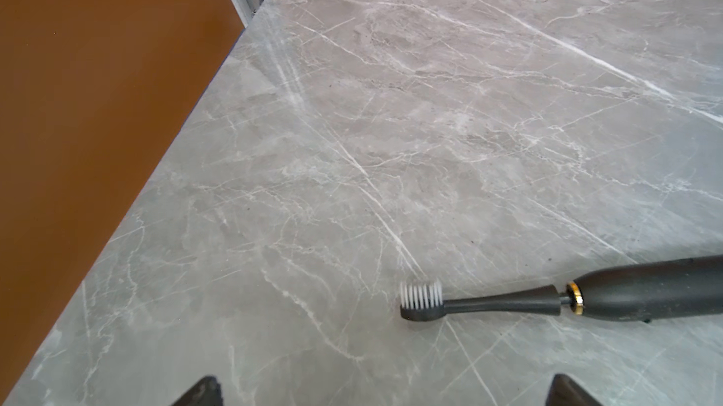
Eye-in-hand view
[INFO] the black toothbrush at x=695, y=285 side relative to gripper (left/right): Right.
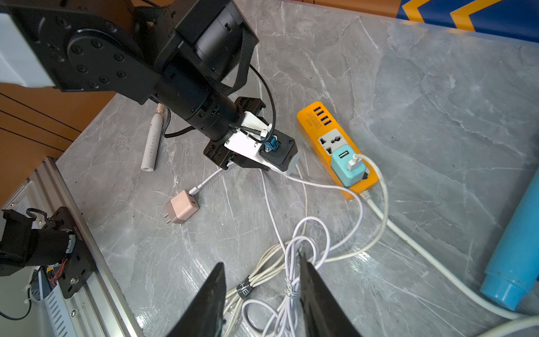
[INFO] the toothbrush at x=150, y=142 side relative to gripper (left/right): Left.
